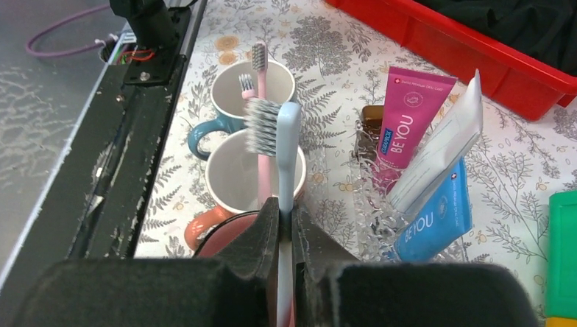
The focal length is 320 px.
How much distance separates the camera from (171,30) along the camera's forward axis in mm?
505

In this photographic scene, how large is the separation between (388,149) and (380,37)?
0.294 meters

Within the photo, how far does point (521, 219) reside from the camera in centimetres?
32.6

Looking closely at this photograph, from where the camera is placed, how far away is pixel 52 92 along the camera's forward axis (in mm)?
480

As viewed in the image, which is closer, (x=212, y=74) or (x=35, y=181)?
(x=35, y=181)

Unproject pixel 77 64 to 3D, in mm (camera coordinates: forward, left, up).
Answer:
(515, 344, 162)

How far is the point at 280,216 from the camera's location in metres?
0.128

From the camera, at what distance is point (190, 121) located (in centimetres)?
43.2

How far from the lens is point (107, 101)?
0.460 meters

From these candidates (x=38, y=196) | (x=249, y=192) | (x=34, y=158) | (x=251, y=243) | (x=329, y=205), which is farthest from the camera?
(x=34, y=158)

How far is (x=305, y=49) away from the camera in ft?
1.642

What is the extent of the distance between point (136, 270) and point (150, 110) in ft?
1.498

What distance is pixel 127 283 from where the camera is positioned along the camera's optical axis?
3.2cm

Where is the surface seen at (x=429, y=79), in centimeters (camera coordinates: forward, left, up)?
(22.4, -9.9, 5.9)

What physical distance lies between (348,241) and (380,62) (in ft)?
0.925

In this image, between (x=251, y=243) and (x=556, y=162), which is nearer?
(x=251, y=243)

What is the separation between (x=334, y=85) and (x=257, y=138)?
35.5 centimetres

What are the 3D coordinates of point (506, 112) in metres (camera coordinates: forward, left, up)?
(0.405, -0.279, 0.065)

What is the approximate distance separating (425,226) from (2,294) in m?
0.399

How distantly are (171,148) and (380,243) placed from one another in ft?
0.907

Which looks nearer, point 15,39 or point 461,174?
point 461,174

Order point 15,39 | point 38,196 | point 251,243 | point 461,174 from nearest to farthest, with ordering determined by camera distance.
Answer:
point 251,243 → point 461,174 → point 38,196 → point 15,39

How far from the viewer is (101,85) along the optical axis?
480 mm
